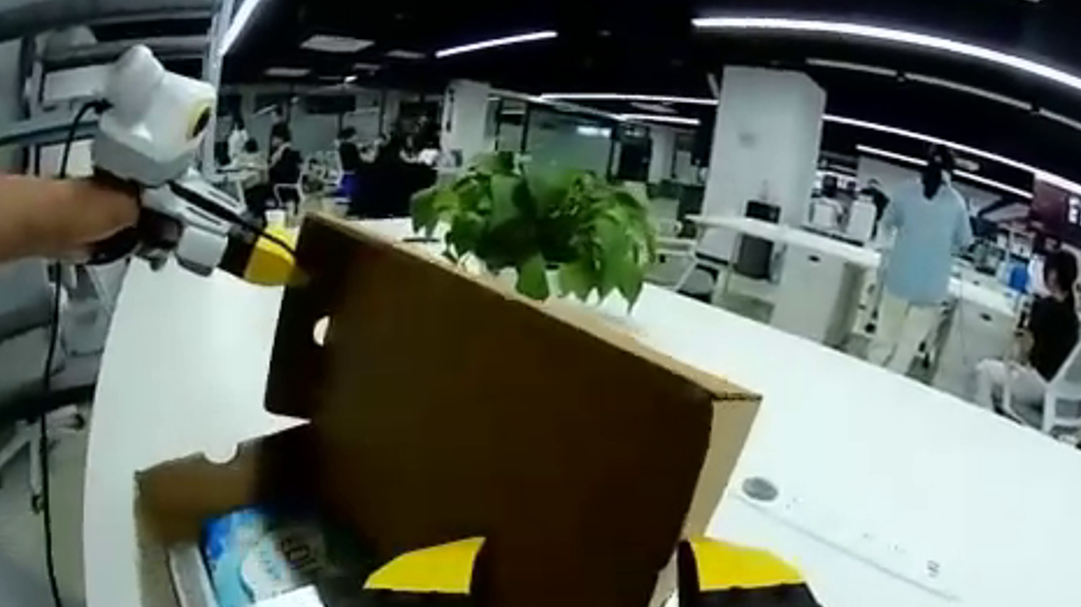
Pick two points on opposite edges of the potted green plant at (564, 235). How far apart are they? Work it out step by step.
Physical size ≈ 37.1 cm
Edge pixels: (412, 203), (653, 254)
Size in pixels = √((653 - 412)² + (254 - 203)²) = 246 px
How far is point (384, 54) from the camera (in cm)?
523.5
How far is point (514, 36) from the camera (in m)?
4.887
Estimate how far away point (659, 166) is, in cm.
576.0
